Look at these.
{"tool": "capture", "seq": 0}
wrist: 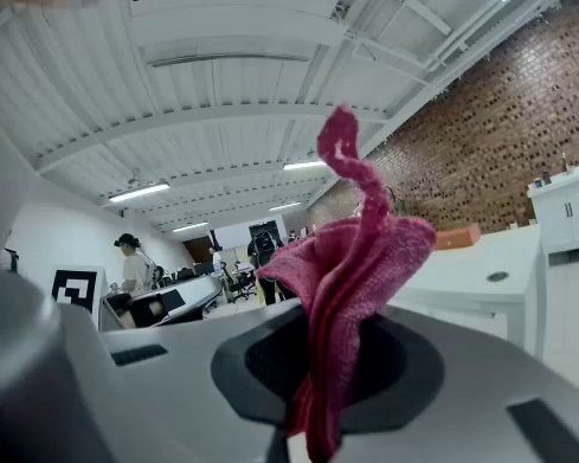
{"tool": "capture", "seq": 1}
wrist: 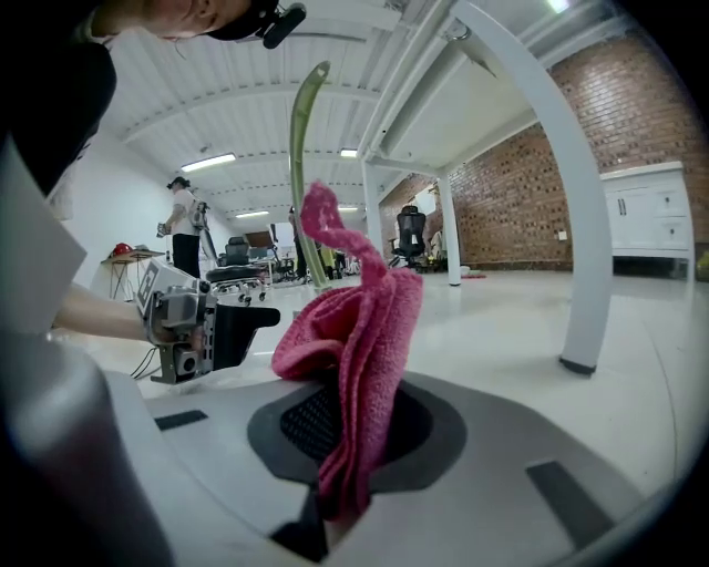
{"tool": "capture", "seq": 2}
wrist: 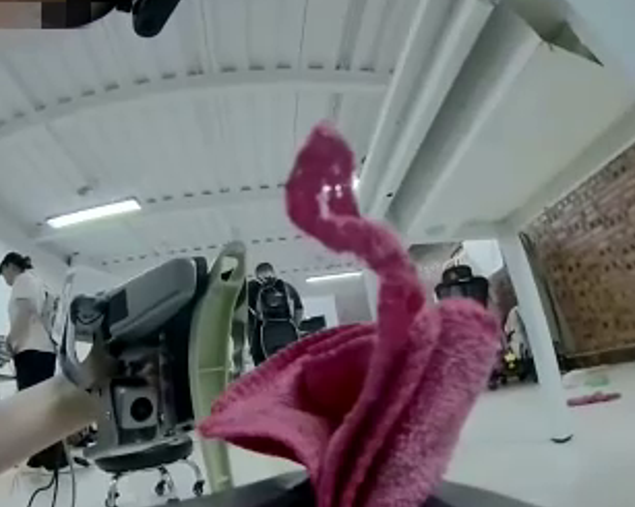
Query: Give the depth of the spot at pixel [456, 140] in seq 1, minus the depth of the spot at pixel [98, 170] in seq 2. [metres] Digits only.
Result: -2.65
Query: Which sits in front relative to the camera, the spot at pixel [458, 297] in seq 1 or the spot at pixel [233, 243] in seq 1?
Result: spot at pixel [458, 297] in seq 1
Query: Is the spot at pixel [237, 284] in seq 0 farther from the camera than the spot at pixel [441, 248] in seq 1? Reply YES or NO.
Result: YES
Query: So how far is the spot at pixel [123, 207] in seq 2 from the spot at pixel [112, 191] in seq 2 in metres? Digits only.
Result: 0.59
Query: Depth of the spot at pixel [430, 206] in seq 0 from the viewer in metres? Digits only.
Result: 2.24
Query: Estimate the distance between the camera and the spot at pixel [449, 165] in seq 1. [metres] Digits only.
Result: 0.79
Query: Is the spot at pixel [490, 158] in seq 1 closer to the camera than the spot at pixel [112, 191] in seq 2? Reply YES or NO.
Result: YES
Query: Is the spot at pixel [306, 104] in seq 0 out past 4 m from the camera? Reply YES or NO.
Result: NO
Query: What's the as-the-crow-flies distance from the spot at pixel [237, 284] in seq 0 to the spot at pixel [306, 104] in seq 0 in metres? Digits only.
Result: 4.64
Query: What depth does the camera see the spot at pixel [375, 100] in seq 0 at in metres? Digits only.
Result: 2.19
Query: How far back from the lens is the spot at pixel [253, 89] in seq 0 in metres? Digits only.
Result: 1.79
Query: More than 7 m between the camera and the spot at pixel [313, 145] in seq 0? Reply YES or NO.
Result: NO
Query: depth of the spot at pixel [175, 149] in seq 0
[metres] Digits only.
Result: 2.54
